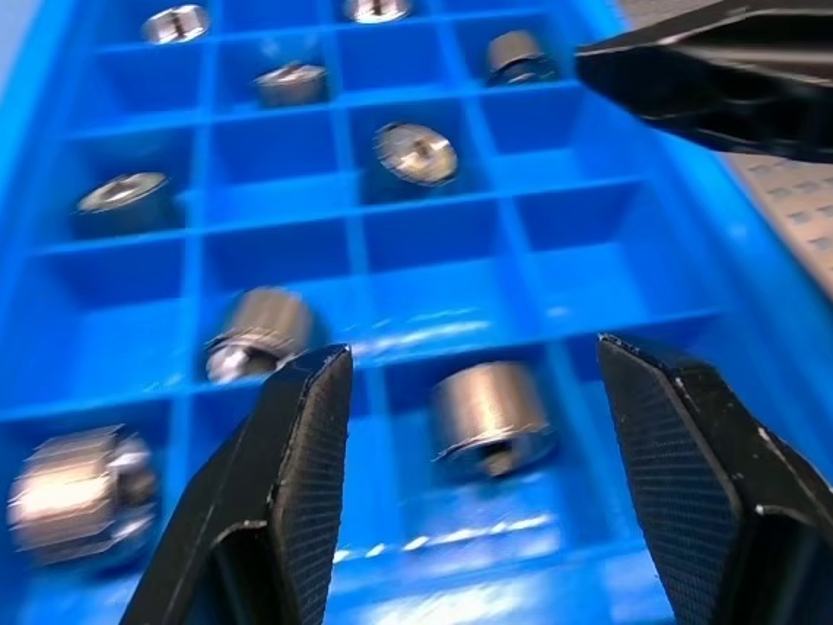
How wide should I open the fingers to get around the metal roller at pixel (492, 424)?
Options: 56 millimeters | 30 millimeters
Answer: 30 millimeters
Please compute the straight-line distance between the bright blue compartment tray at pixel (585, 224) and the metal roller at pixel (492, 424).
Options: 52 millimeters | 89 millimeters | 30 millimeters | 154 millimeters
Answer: 89 millimeters
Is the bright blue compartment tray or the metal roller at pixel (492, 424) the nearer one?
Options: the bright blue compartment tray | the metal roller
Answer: the metal roller
